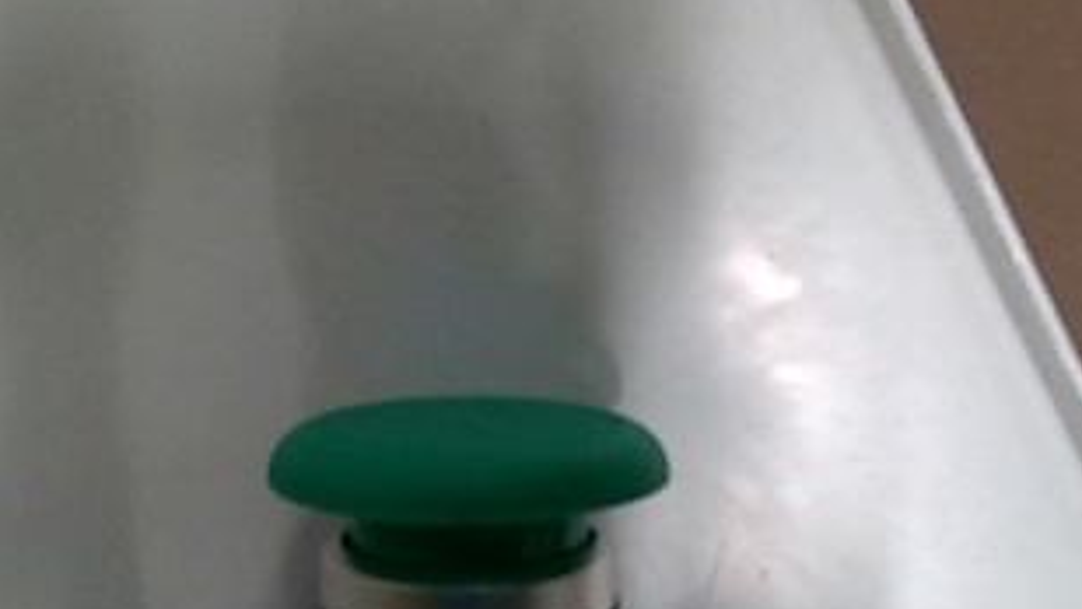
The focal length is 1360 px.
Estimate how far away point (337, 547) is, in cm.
13.4
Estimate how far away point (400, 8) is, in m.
0.148
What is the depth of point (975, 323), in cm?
15.3
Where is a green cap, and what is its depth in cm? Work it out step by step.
Position in the image: (449, 488)
Endpoints: (278, 490), (653, 490)
Apparent size = 653 - 278 = 375 px
Real size: about 3.6 cm
Distance from the camera = focal length * real size / apparent size = 1360 * 3.6 / 375 = 13.1 cm
